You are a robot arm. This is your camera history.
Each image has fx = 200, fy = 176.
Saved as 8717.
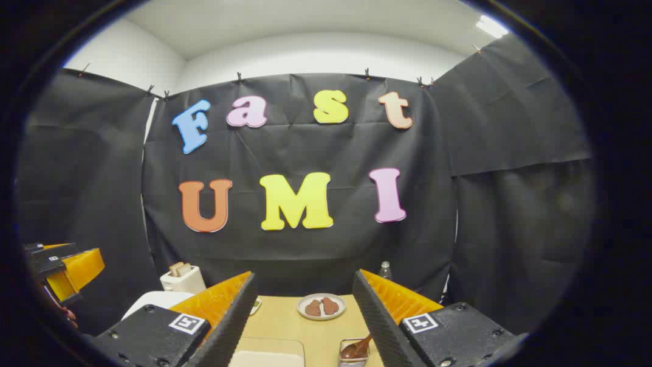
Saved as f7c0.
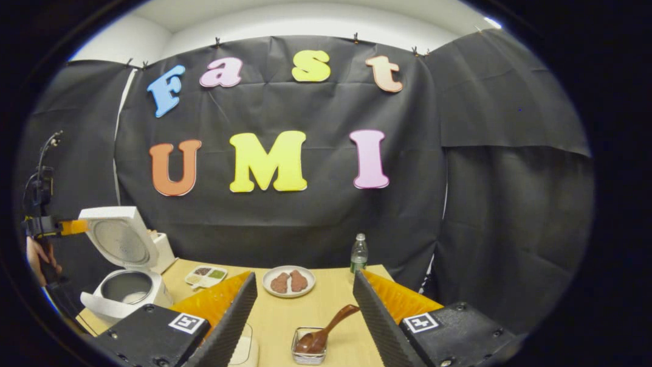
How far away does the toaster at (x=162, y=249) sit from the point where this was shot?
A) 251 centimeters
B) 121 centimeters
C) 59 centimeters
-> C
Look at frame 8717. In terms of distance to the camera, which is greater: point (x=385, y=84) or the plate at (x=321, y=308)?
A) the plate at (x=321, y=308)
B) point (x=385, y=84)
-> B
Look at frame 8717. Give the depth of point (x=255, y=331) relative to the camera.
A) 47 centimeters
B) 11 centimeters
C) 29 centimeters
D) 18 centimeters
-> A
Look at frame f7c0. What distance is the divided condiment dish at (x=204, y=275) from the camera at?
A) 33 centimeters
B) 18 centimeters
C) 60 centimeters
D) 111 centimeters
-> C
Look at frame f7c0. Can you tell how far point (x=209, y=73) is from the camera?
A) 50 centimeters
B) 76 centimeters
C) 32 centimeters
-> B
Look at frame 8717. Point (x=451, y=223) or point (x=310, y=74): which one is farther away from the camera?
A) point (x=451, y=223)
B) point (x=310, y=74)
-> B
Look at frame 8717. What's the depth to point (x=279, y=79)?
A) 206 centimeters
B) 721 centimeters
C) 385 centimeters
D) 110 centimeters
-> D
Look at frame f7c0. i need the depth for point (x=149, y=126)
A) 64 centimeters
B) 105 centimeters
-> A
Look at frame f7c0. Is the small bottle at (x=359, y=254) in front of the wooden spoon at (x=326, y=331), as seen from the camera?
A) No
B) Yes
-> A
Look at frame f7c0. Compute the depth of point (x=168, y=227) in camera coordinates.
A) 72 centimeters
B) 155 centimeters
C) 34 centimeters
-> A
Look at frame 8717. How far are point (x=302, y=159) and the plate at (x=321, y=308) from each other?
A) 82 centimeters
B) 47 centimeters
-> A
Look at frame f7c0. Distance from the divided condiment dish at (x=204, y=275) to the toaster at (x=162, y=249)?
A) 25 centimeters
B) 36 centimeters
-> A
